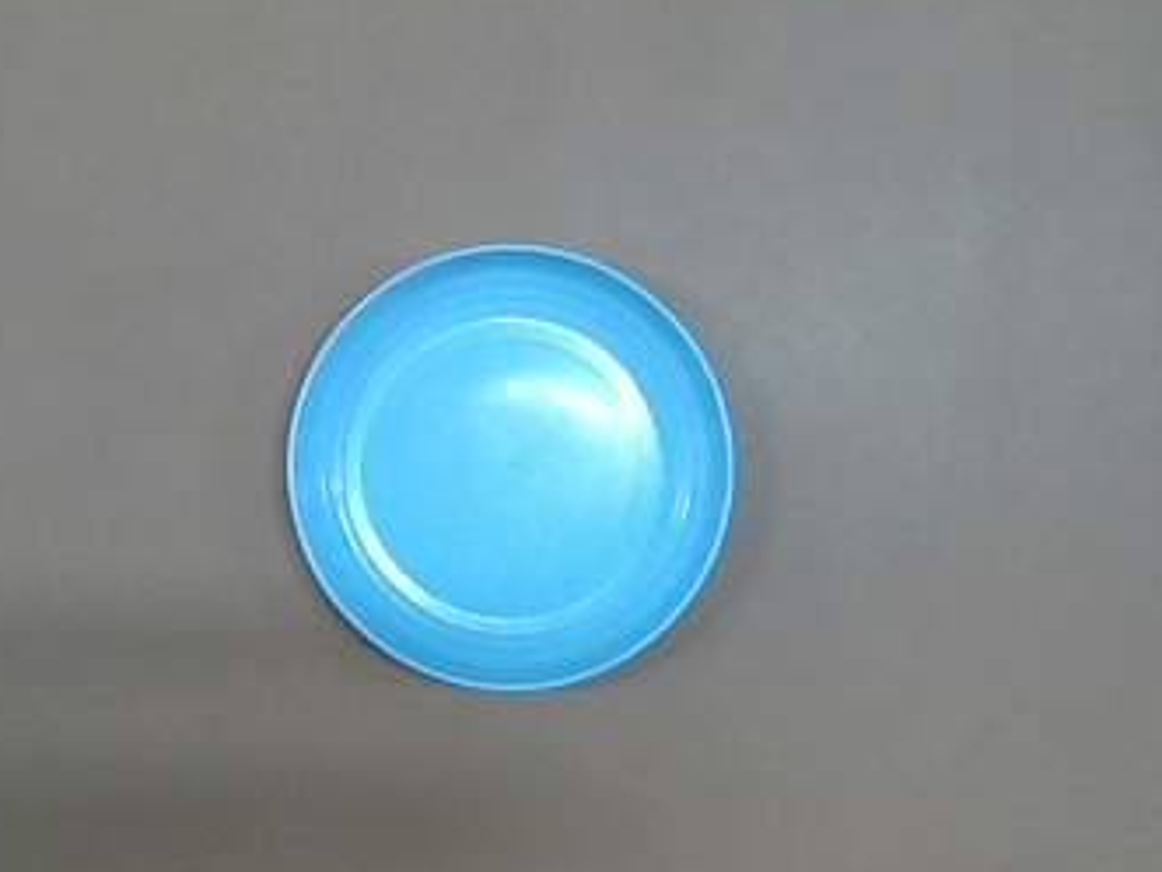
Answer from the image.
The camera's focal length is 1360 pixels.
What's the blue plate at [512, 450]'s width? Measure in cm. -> Roughly 19.7 cm.
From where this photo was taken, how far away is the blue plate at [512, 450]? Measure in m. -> Roughly 0.618 m.
